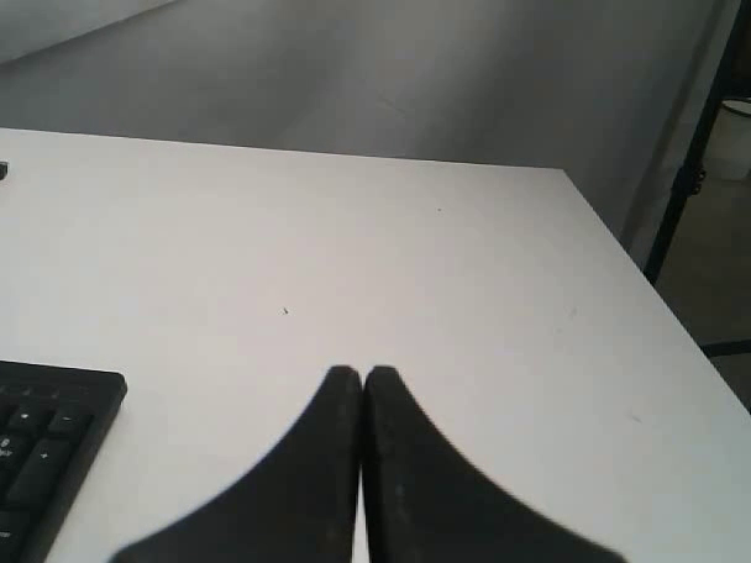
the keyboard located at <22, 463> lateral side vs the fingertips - Left
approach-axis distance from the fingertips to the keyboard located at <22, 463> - 0.138 metres
